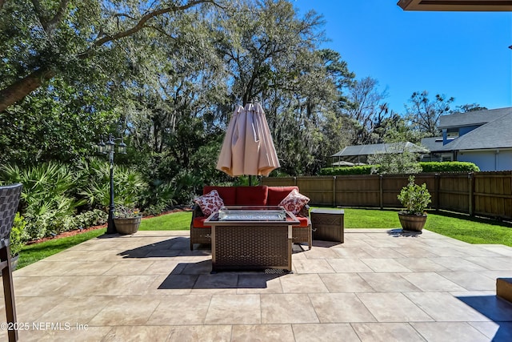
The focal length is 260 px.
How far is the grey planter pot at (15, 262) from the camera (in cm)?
357.9
